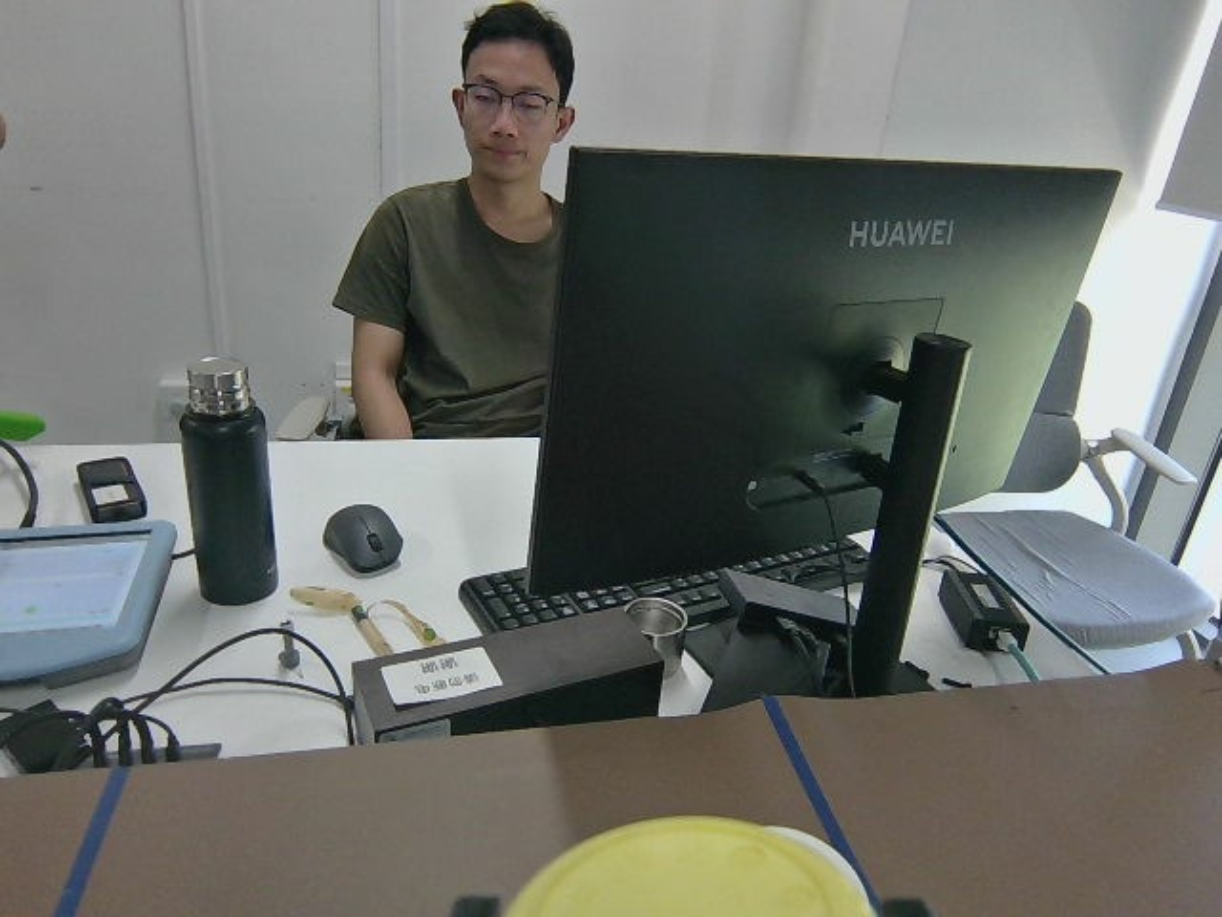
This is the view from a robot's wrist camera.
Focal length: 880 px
Query: camera frame is x right, y down, z forward. where is the black monitor, in centimetres?
Result: (8.2, -11.2, 58.8)
Query: Please provide the camera-relative position of the dark bottle as an (x, y, z) triple in centimetres, using the convention x right, y down, z forward.
Result: (-33.6, -2.6, 76.0)
Query: so where's the cup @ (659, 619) relative to the camera? x, y, z please, in centimetres, axes x right, y down, z forward.
Result: (4.2, 14.8, 79.3)
